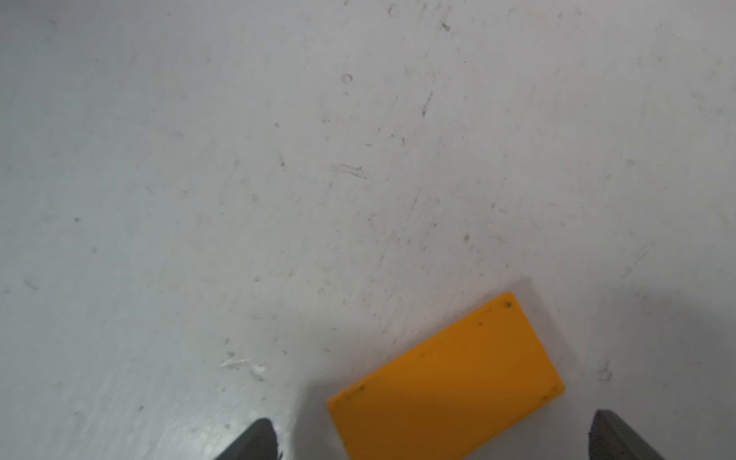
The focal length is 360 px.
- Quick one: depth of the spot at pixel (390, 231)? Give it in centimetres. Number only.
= 11.4
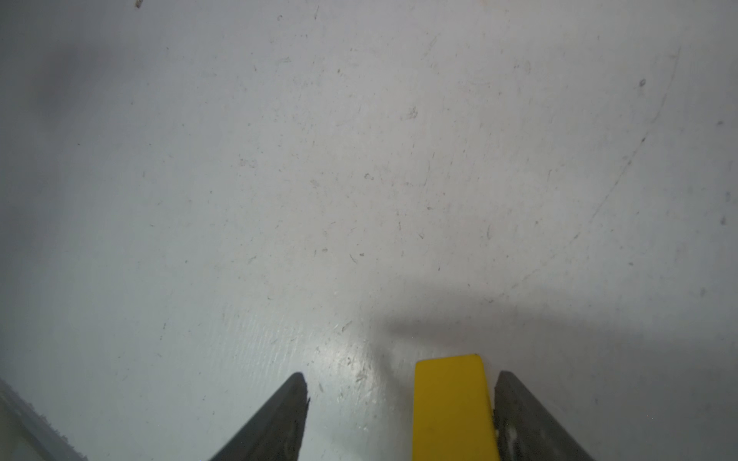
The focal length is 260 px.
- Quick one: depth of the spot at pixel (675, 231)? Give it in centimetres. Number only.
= 9.1
